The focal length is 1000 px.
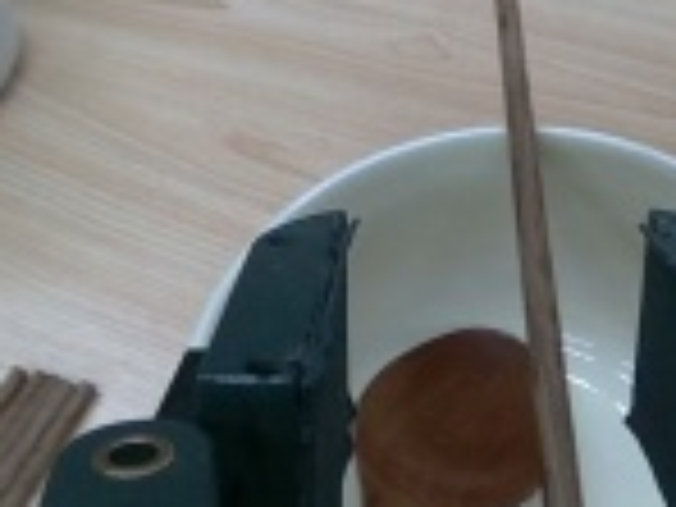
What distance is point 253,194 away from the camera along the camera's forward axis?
29.9 cm

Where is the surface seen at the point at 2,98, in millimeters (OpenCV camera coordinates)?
(-111, -52, 340)

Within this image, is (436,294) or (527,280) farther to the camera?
(436,294)

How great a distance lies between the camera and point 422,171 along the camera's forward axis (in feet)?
0.69

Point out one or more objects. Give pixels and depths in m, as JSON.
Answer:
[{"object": "chopstick", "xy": [522, 139], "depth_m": 0.202}, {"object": "bowl", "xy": [408, 171], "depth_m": 0.209}, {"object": "spoon", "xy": [440, 422], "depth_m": 0.210}]

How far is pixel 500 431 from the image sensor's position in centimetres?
21.2

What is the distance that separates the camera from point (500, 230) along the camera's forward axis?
0.723 ft

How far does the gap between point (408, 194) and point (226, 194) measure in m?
0.10

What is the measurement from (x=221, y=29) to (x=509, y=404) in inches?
7.22

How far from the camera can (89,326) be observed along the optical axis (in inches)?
11.04

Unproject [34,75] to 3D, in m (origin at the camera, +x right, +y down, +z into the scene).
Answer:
(-0.102, -0.061, 0.344)

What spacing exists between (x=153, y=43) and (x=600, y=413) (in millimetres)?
204

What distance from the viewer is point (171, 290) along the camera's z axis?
28.3 cm

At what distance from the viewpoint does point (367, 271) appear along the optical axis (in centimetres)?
21.9

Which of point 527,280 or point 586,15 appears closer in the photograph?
point 527,280

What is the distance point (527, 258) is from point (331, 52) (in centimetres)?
16.5

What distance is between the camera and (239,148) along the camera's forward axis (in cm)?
31.0
